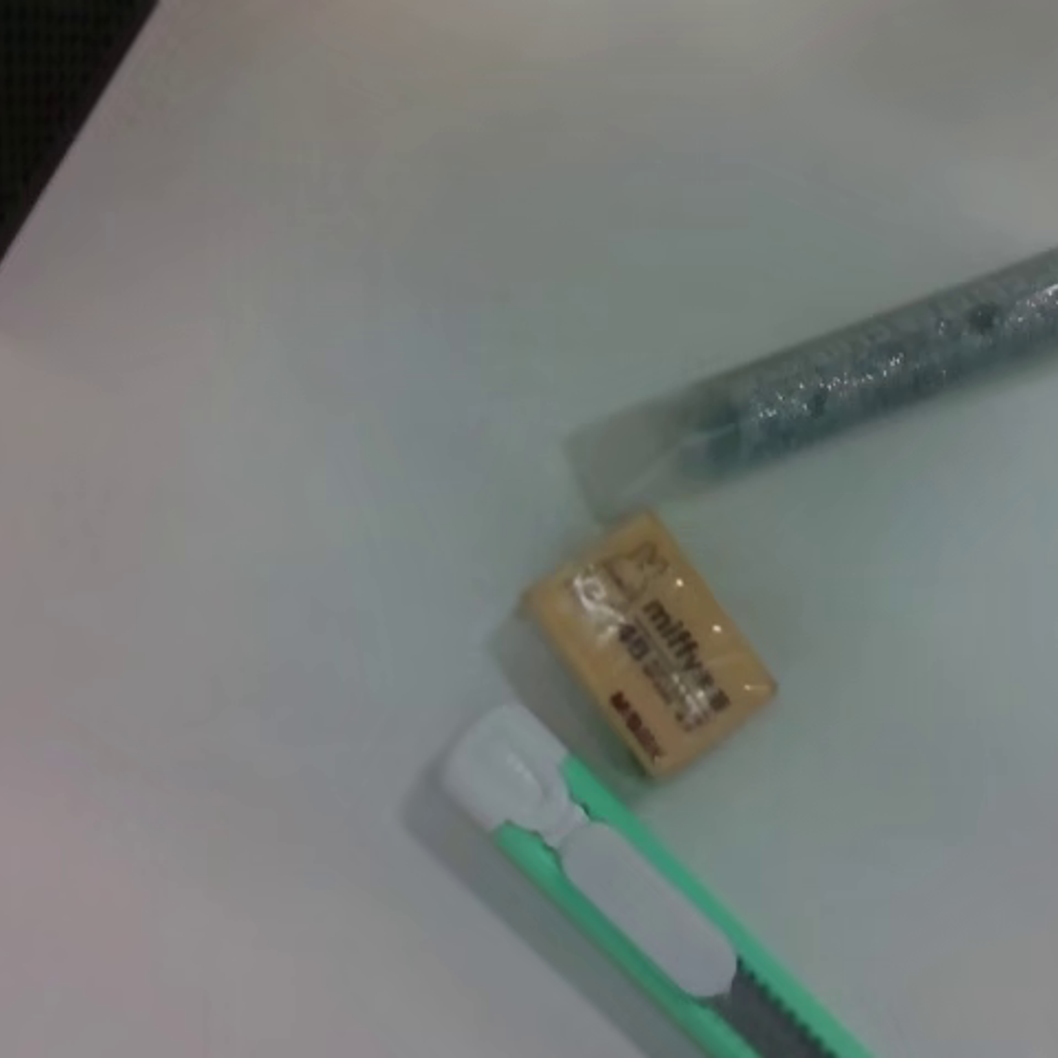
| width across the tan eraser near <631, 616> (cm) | 2 |
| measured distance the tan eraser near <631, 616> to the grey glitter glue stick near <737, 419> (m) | 0.03 |
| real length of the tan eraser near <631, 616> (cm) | 3 |
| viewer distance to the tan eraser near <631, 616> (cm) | 18 |
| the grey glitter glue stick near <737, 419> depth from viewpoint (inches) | 7 |
